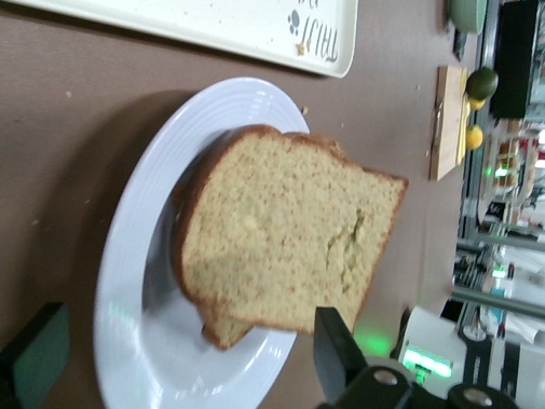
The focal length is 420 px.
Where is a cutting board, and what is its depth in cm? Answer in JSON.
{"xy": [450, 99], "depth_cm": 90.5}
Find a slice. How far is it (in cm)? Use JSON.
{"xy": [285, 223], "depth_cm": 23.3}
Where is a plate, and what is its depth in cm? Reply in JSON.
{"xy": [161, 372], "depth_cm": 22.1}
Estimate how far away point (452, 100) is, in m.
0.929
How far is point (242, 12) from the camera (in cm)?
27.9
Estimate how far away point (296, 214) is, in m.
0.236
